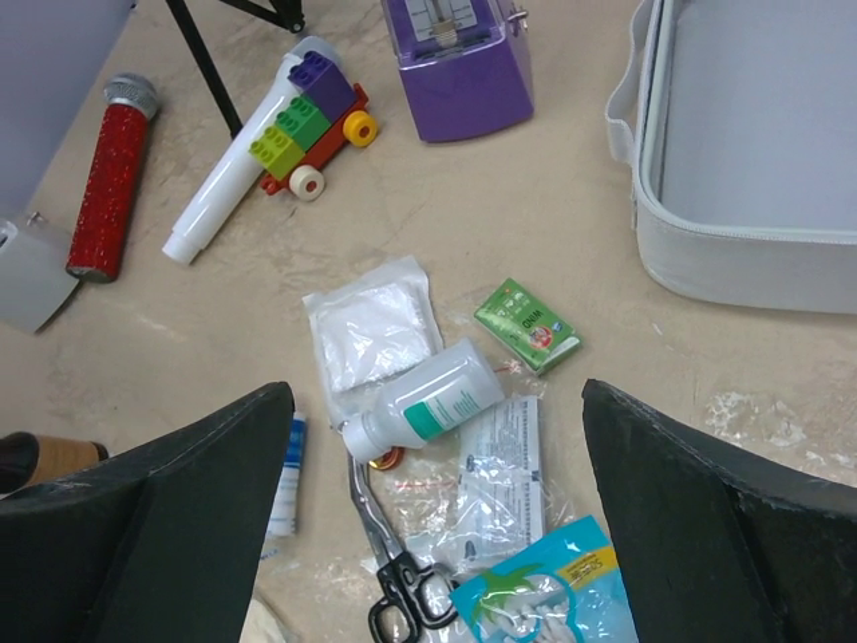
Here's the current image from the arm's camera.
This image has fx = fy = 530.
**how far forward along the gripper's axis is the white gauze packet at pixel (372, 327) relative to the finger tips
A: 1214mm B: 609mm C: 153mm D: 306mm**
C

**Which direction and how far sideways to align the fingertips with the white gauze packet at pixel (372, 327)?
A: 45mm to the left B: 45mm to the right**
A

